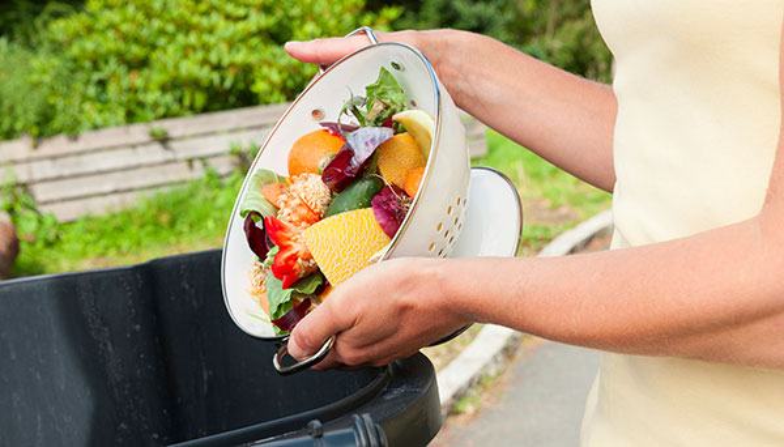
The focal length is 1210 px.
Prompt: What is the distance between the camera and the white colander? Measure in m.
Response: about 0.994 m

